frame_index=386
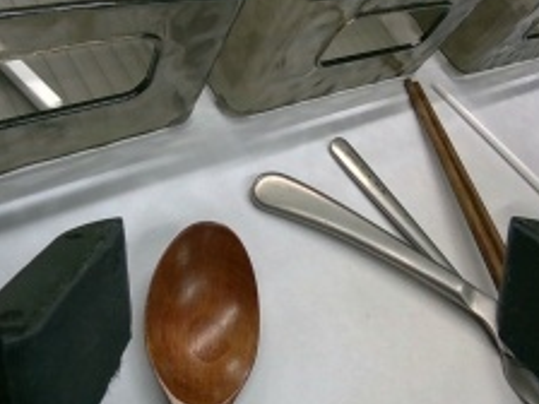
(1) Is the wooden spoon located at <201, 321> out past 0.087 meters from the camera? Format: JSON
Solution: {"estimate": true}
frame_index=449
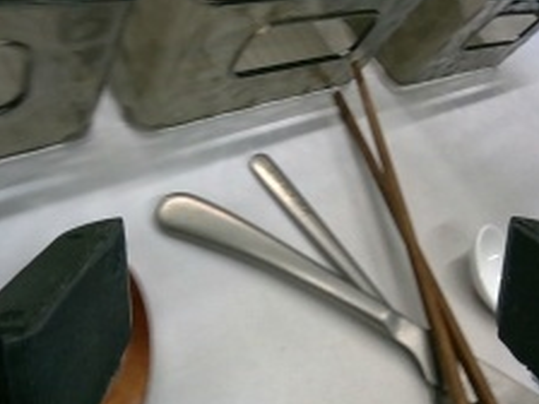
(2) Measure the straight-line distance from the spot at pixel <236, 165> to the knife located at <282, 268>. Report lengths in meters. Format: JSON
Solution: {"estimate_m": 0.055}
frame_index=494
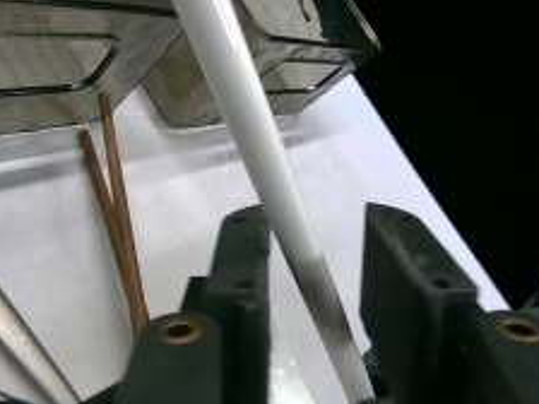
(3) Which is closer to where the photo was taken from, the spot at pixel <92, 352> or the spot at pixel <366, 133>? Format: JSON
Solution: {"estimate": "spot at pixel <92, 352>"}
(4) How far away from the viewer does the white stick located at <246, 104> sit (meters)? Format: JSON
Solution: {"estimate_m": 0.080}
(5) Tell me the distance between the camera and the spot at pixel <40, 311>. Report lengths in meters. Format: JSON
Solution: {"estimate_m": 0.186}
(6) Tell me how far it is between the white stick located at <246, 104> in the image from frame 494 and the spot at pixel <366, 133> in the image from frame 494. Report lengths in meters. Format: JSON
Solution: {"estimate_m": 0.395}
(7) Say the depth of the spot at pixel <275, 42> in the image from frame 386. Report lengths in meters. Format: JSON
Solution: {"estimate_m": 0.210}
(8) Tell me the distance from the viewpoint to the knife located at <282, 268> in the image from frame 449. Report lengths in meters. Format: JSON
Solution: {"estimate_m": 0.221}
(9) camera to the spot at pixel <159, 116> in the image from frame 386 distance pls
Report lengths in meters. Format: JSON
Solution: {"estimate_m": 0.217}
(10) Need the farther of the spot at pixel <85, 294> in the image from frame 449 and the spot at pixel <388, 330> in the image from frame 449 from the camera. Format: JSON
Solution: {"estimate": "spot at pixel <388, 330> in the image from frame 449"}
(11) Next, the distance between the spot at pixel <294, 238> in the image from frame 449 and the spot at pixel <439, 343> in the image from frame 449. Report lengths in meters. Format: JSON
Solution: {"estimate_m": 0.078}
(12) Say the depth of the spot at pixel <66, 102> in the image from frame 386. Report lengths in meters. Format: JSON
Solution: {"estimate_m": 0.215}
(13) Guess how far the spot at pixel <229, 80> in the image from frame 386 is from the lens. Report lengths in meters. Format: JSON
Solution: {"estimate_m": 0.237}
